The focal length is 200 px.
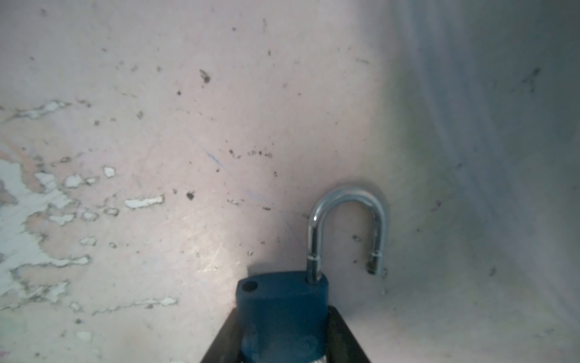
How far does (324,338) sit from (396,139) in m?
0.079

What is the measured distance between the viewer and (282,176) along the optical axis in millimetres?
80

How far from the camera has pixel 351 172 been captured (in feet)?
0.260

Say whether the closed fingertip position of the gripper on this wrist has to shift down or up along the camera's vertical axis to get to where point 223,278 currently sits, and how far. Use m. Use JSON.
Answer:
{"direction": "up", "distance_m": 0.017}

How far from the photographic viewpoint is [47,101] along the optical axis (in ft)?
0.240

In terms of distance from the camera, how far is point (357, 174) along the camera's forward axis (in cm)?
7.9

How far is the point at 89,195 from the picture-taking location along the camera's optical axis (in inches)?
3.23

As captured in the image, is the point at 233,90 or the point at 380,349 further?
the point at 380,349

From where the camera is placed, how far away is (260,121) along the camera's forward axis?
0.245ft

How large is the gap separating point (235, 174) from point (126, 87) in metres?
0.047

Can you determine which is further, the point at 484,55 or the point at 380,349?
the point at 380,349

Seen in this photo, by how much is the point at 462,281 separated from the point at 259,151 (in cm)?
10.5

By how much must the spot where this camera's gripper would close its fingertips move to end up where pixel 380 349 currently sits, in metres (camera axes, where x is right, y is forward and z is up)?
(0.051, 0.008, -0.020)

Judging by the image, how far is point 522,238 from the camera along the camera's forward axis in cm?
8.6

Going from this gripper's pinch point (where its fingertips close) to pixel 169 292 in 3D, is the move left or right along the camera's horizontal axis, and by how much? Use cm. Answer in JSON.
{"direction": "left", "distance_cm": 5.1}

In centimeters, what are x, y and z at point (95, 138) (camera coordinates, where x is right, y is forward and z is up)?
(-7.0, 7.6, 2.1)

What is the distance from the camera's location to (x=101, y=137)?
76mm

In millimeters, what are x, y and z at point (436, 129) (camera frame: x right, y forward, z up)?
(57, 75, 24)

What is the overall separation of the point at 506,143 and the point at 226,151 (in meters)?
0.105

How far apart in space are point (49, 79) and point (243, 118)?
0.224 ft

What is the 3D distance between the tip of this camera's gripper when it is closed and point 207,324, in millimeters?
36

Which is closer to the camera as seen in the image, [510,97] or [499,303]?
[510,97]

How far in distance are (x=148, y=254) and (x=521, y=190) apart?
0.511ft

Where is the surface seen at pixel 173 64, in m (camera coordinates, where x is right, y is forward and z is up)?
(-0.037, 0.070, 0.043)

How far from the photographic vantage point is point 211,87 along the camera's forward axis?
72mm
